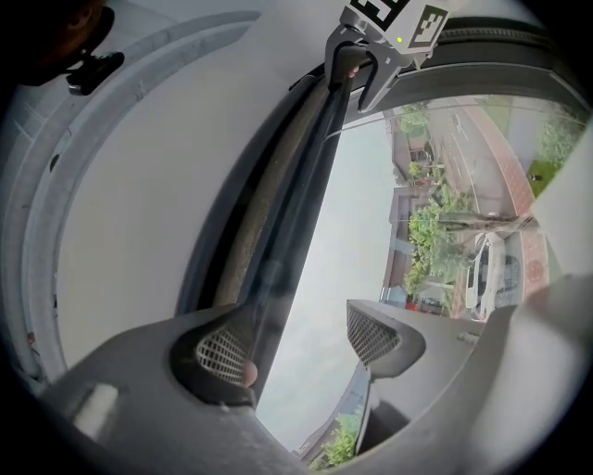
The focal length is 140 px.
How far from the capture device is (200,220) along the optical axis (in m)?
0.230

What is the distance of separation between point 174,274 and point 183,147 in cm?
23.3

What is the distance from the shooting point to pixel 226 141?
24.9 cm

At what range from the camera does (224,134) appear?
0.243 meters

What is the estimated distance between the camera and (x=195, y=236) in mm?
225

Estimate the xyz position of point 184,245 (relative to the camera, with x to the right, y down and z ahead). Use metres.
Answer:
(-0.206, 0.022, 0.212)

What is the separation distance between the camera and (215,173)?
0.243 metres

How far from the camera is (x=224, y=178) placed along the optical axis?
25.7cm

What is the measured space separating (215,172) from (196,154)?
50 mm

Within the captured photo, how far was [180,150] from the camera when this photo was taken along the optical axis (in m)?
0.187

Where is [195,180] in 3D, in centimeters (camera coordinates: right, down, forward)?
(-19.1, -9.8, 21.7)

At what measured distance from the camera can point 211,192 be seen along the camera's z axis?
242mm

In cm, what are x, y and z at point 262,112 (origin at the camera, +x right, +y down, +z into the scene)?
(-9.6, -32.0, 29.9)

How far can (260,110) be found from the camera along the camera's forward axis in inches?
11.58
